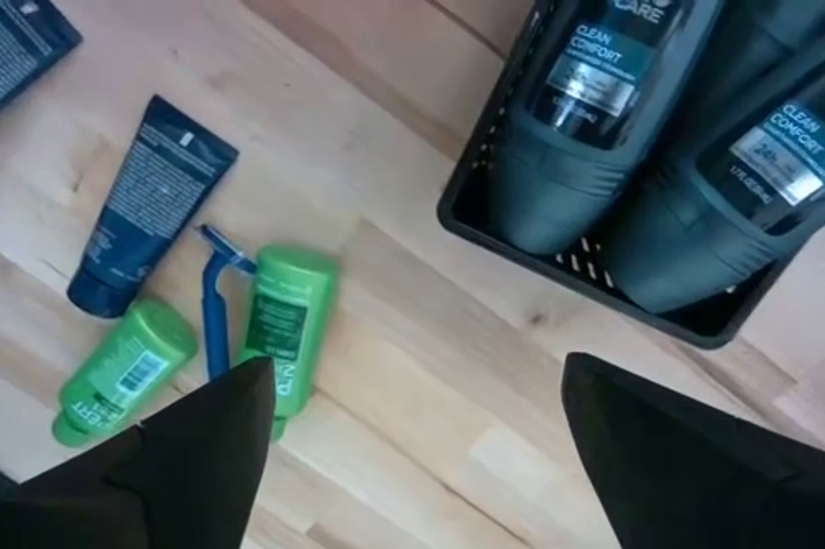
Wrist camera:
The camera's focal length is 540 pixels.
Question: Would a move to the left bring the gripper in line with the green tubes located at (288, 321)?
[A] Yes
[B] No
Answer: [A] Yes

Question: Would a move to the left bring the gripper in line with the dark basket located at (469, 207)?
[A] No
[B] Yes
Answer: [A] No

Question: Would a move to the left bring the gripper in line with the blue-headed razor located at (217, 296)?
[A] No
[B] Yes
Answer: [B] Yes

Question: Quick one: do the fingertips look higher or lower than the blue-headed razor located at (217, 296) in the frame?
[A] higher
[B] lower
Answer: [B] lower

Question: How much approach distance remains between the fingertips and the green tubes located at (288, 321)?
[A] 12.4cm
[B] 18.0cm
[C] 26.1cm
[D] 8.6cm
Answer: [A] 12.4cm

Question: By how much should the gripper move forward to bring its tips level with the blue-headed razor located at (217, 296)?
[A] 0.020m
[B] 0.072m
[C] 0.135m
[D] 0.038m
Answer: [C] 0.135m

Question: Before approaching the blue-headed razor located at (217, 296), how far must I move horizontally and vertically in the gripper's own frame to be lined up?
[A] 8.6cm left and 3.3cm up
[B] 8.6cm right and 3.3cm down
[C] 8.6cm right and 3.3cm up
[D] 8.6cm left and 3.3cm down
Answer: [D] 8.6cm left and 3.3cm down

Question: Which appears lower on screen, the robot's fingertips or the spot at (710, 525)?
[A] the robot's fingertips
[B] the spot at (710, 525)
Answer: [B] the spot at (710, 525)

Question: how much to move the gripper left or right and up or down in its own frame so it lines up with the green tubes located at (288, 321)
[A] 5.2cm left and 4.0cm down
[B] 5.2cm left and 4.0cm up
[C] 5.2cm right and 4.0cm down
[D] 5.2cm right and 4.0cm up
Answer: [A] 5.2cm left and 4.0cm down

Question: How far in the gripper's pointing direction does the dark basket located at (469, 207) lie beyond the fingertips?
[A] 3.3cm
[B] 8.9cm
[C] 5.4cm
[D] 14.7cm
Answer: [B] 8.9cm

